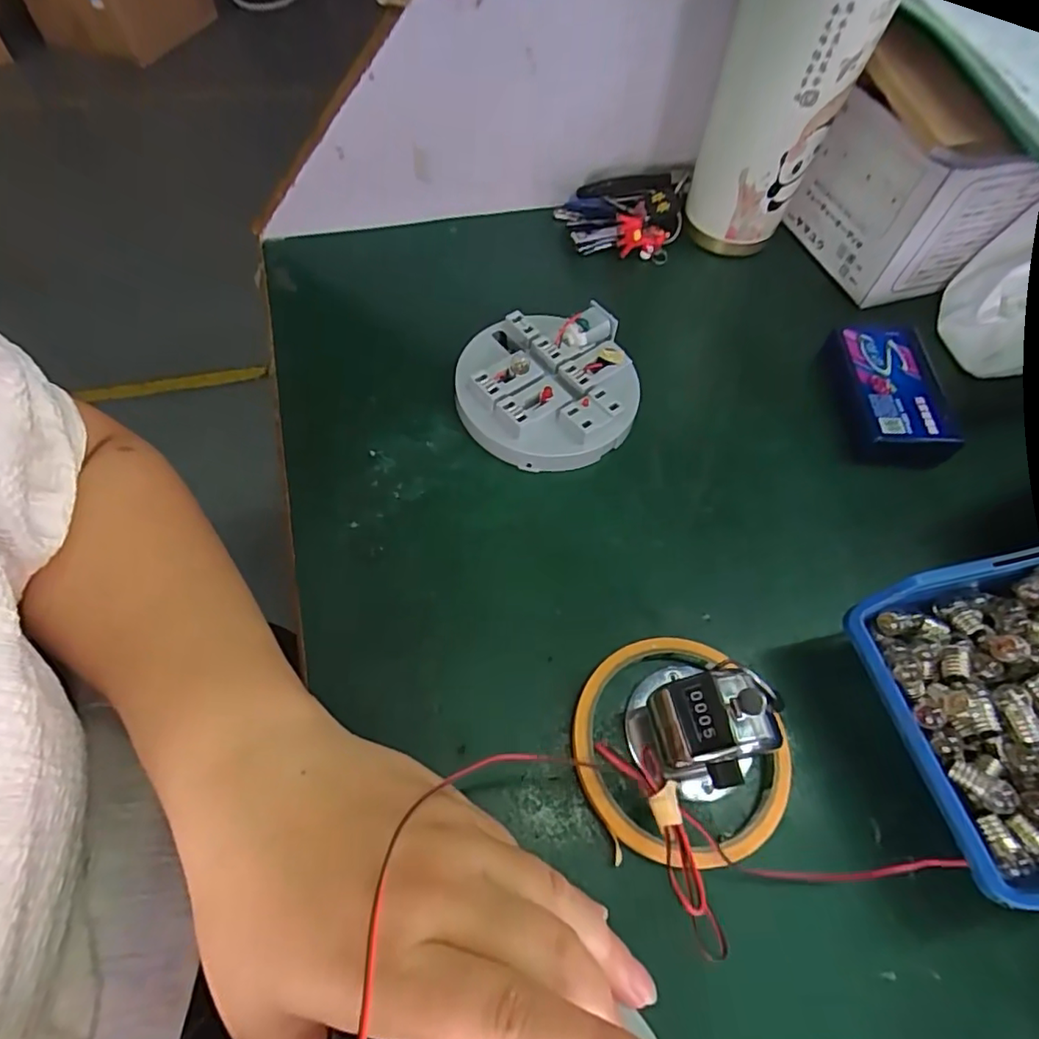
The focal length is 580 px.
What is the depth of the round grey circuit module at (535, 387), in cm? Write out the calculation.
Endpoints: (454, 388), (640, 390)
Real size ≈ 10.5 cm
Size in the image = √((640 − 454)² + (390 − 388)²) = 186 px
Depth = focal length × real size / size in the image = 580 × 10.5 / 186 = 32.7 cm
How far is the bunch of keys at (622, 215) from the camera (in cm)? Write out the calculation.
Endpoints: (553, 213), (685, 199)
Real size ≈ 9.5 cm
Size in the image = √((685 − 553)² + (213 − 199)²) = 133 px
Depth = focal length × real size / size in the image = 580 × 9.5 / 133 = 41.4 cm
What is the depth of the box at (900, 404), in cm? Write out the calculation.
Endpoints: (867, 324), (918, 466)
Real size ≈ 9.0 cm
Size in the image = √((918 − 867)² + (466 − 324)²) = 151 px
Depth = focal length × real size / size in the image = 580 × 9.0 / 151 = 34.6 cm
